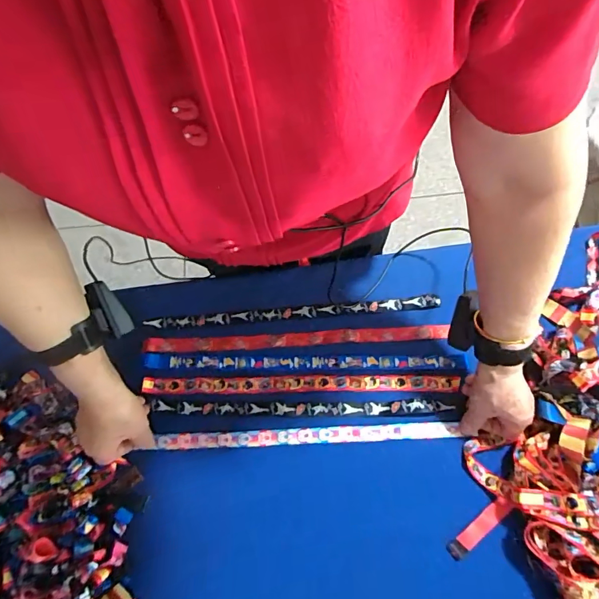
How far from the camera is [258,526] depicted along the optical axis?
633 millimetres

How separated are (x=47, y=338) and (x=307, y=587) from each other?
0.487 m

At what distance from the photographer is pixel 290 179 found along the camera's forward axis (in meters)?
0.215

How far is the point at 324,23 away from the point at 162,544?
622mm

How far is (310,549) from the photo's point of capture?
62.9cm

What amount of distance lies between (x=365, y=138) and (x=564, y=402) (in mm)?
473

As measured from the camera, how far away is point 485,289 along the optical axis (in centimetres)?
41.1

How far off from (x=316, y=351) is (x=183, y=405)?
0.661ft

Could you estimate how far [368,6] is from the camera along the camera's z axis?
0.518 ft

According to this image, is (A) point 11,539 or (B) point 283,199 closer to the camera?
(B) point 283,199

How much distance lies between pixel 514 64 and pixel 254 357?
0.485 metres

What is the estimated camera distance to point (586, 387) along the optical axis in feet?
1.567

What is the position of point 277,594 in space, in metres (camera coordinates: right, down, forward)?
(-0.028, 0.409, 0.593)

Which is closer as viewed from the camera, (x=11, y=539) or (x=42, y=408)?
(x=11, y=539)

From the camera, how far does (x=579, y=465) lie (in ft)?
1.490

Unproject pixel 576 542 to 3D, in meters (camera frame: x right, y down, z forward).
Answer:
(0.304, 0.264, 0.441)

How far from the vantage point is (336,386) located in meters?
0.581

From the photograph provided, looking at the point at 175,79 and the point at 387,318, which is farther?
the point at 387,318

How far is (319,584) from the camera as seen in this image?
1.980 feet

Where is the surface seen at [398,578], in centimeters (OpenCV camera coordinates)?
(14.4, 40.0, 59.9)

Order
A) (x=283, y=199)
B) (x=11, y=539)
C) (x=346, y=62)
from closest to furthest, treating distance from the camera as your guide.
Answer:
(x=346, y=62), (x=283, y=199), (x=11, y=539)

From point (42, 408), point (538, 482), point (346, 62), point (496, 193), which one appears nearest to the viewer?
point (346, 62)

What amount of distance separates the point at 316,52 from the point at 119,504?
58.5cm
